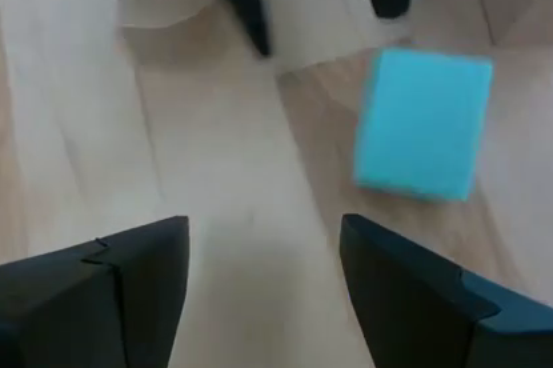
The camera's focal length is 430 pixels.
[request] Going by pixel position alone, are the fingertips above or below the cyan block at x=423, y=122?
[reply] Below.
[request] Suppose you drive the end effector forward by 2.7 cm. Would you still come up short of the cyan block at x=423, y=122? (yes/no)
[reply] No.
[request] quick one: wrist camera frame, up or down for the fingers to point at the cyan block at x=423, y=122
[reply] Up.
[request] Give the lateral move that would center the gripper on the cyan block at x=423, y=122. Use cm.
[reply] 4.3 cm to the right.
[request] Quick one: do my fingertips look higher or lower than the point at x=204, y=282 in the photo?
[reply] Higher.
